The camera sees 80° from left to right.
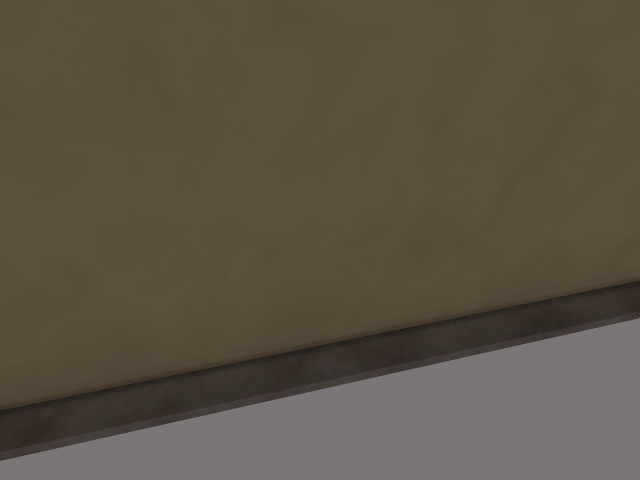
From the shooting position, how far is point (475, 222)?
5.366 ft

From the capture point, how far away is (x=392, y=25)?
116.3 cm

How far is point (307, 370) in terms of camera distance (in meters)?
1.69

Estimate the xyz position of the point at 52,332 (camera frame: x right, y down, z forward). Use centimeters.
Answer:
(-101.3, 35.0, 144.6)

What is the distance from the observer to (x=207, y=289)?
4.933ft

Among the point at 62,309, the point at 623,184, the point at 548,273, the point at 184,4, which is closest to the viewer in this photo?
the point at 184,4

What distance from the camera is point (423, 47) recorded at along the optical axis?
121.6cm

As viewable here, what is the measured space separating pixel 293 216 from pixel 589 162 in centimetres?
127.0

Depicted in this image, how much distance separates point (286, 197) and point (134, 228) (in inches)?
20.95

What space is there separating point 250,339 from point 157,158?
874 millimetres

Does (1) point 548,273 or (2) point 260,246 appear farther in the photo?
(1) point 548,273

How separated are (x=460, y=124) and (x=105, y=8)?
1150 millimetres

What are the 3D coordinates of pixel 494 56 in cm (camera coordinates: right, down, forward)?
(58.7, -61.7, 128.3)

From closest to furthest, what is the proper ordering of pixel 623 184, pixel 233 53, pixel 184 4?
pixel 184 4 < pixel 233 53 < pixel 623 184

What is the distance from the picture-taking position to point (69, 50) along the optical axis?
1016 millimetres

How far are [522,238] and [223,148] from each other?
53.99 inches

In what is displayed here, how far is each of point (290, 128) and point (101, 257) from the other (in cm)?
79.7

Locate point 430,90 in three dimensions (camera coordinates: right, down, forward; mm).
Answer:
(374, -507, 1293)

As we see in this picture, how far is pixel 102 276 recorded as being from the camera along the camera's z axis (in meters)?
1.37

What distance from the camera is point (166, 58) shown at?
1.07 meters

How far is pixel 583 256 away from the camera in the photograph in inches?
75.02

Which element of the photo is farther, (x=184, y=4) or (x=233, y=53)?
(x=233, y=53)

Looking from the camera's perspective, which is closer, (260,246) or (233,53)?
(233,53)
